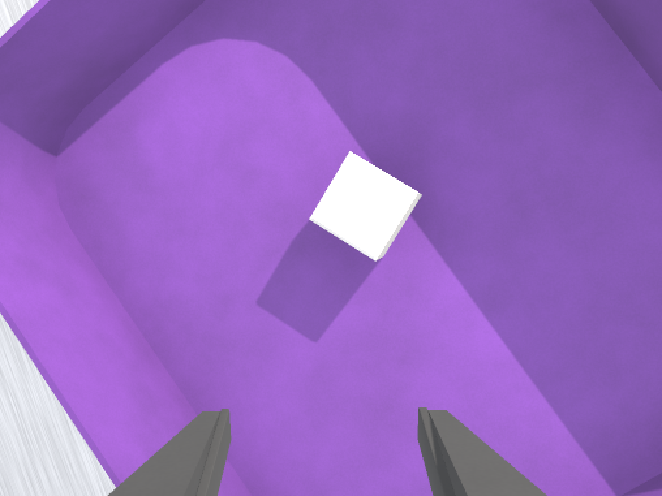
measured distance the bin near (322, 354) to the cube near (365, 206): 8.3 centimeters
more remote of the bin near (322, 354) and the cube near (365, 206): the bin
depth to the point at (230, 387): 32.6 centimeters
